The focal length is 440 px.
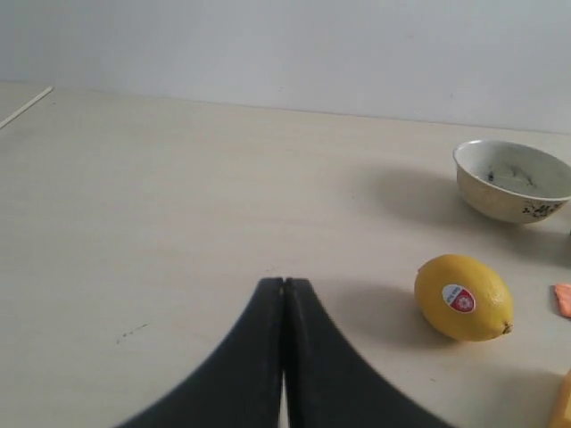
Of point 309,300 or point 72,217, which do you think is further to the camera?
point 72,217

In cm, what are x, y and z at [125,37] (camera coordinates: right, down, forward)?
(-22.3, -22.1, 62.3)

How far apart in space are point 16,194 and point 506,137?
25.14 inches

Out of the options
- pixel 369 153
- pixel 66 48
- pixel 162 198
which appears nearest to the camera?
pixel 162 198

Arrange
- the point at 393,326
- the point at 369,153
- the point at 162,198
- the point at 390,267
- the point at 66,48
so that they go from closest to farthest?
the point at 393,326
the point at 390,267
the point at 162,198
the point at 369,153
the point at 66,48

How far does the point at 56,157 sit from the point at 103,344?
28.5cm

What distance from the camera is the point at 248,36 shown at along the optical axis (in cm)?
61.4

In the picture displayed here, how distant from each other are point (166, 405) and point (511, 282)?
39.9 cm

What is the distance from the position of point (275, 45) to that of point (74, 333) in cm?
45.5

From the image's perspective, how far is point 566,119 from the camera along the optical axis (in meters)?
0.668

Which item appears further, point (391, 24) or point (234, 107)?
point (234, 107)

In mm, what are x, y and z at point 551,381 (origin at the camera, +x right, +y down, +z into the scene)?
(188, 131, 311)

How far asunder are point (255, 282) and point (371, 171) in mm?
237

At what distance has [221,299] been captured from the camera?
0.351 m

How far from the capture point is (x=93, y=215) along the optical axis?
1.404 feet

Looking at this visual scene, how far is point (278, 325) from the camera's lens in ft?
0.299

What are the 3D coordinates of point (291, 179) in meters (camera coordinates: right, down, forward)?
(0.009, -0.017, 0.509)

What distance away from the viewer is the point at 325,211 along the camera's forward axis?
460 millimetres

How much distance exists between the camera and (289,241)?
0.416 m

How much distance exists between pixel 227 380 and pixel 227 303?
0.937 ft

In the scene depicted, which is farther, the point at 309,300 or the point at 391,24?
the point at 391,24

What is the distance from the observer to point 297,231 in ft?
1.410

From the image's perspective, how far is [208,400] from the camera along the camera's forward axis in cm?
6.4
